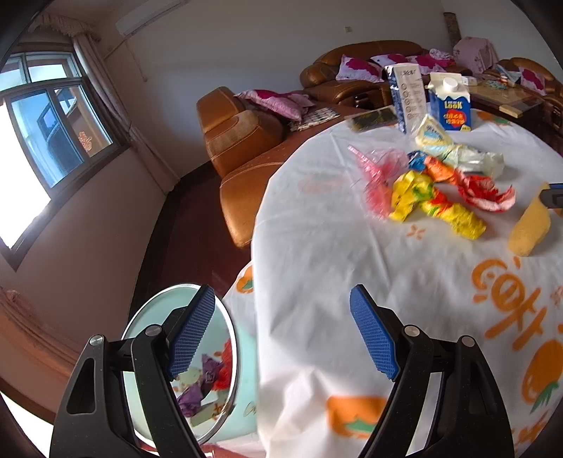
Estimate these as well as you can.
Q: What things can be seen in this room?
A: Table, crumpled wrappers, cartons, bin, sofas, cushions, window, curtains
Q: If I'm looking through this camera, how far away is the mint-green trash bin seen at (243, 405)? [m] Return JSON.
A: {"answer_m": 0.157}
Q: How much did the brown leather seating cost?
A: Can't tell from the photo
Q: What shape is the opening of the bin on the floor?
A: Round
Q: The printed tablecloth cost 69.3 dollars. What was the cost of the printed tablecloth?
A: The printed tablecloth cost 69.3 dollars.
